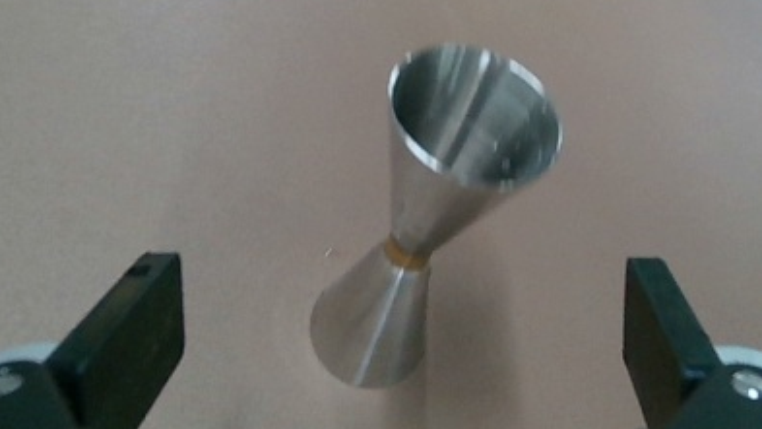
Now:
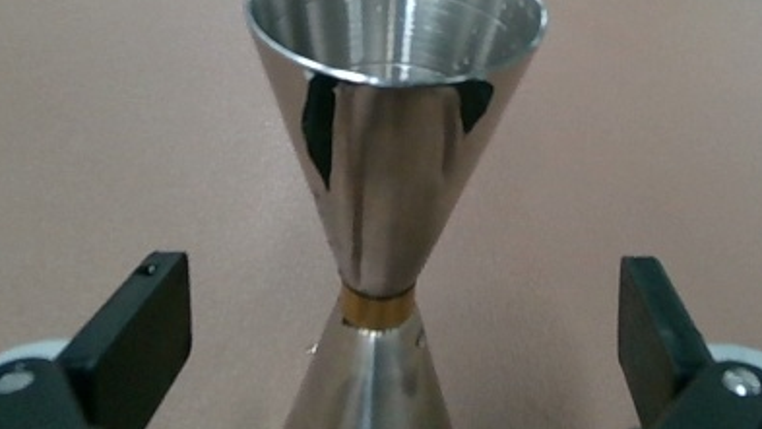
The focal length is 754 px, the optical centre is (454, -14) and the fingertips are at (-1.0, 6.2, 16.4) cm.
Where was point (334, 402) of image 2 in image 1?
[364, 304]
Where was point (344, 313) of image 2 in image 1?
[385, 253]
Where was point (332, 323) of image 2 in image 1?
[374, 255]
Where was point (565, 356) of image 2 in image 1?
[495, 272]
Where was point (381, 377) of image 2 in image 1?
[399, 296]
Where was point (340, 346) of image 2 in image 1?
[377, 271]
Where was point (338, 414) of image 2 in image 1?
[365, 311]
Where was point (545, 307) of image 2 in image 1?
[487, 237]
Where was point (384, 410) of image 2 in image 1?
[396, 315]
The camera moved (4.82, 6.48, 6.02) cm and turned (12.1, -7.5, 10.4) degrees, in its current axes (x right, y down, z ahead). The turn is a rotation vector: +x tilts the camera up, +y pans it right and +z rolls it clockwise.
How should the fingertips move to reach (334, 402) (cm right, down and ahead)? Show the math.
Same point in image 1: (364, 304)
Lens distortion: small
With the camera's turn undone = (364, 304) rotated by (-12.1, 7.5, -10.4) degrees = (540, 515)
Parallax in x = 540 - 334 = 206 px
Pixels from centre = 540 - 454 = 86 px
Depth = (focal length * move right - pixels from centre * move ahead) / parallax = (754 * 4.82 - 86 * 6.02) / 206 = (3634.28 - 517.72) / 206 = 3116.56 / 206 = 15.1 cm
Right of the camera = (x - centre x) * depth / focal length = (334 - 454) * 15.1 / 754 = -2.4 cm
Down from the camera = (y - centre y) * depth / focal length = (402 - (-14)) * 15.1 / 754 = 8.3 cm
From the fingertips = (right, down, depth) - fingertips = (-2.4, 8.3, 15.1) - (-1.0, 6.2, 16.4) = (-1.4, 2.1, -1.3) cm
Between the fingers? no
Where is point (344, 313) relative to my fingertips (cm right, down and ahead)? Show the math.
Same point in image 1: (385, 253)
Lens distortion: small
With the camera's turn undone = (385, 253) rotated by (-12.1, 7.5, -10.4) degrees = (552, 449)
Parallax in x = 552 - 344 = 208 px
Pixels from centre = 552 - 454 = 98 px
Depth = (focal length * move right - pixels from centre * move ahead) / parallax = (754 * 4.82 - 98 * 6.02) / 208 = (3634.28 - 589.96) / 208 = 3044.32 / 208 = 14.6 cm
Right of the camera = (x - centre x) * depth / focal length = (344 - 454) * 14.6 / 754 = -2.1 cm
Down from the camera = (y - centre y) * depth / focal length = (313 - (-14)) * 14.6 / 754 = 6.3 cm
From the fingertips = (right, down, depth) - fingertips = (-2.1, 6.3, 14.6) - (-1.0, 6.2, 16.4) = (-1.1, 0.1, -1.8) cm
Between the fingers? yes
